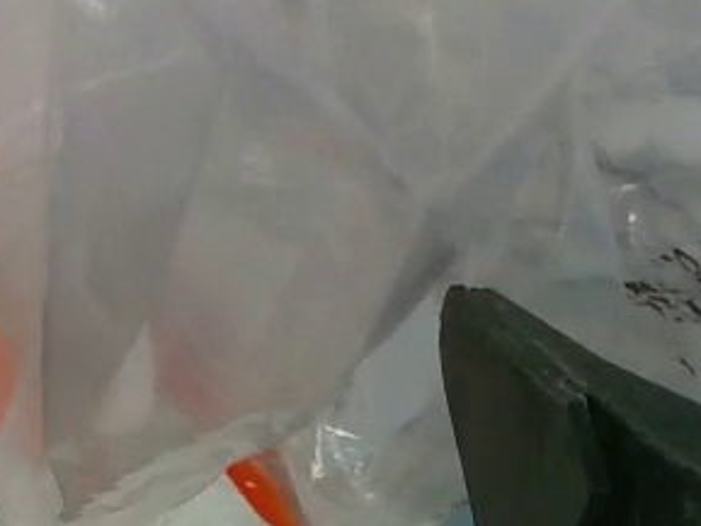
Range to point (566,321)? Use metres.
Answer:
0.213 metres
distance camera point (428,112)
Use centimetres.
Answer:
20.3 centimetres
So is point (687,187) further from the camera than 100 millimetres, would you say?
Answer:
yes
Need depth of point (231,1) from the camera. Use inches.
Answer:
8.0 inches
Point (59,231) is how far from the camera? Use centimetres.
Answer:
24.2 centimetres
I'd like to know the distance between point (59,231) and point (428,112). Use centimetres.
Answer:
10.2 centimetres
